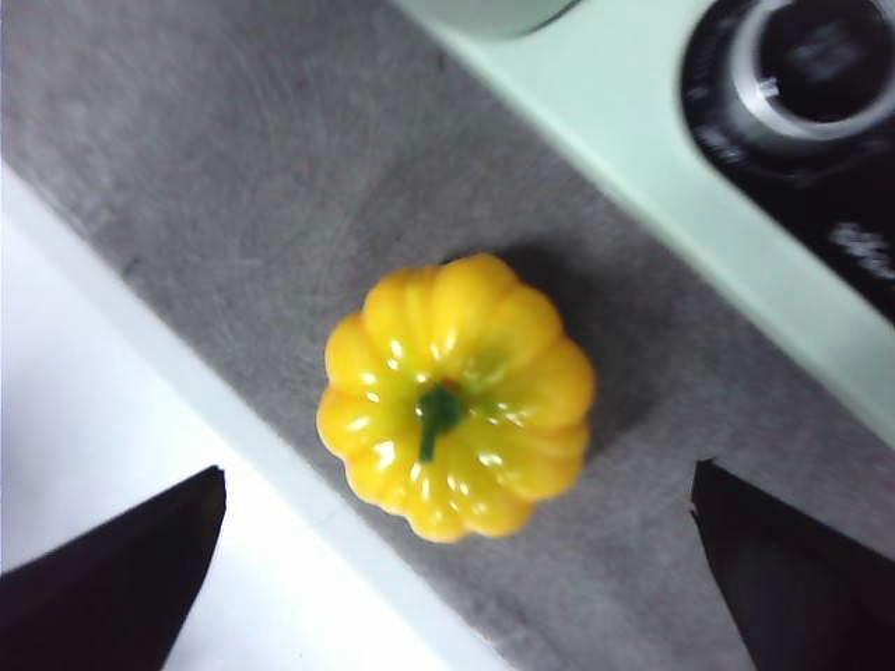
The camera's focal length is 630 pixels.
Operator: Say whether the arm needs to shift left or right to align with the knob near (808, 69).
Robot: right
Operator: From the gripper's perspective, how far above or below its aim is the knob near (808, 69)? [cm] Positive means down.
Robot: -8
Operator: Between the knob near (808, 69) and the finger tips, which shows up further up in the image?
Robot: the knob near (808, 69)
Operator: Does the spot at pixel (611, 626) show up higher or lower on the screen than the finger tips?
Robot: lower
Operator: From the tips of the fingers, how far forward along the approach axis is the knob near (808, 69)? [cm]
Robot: 3
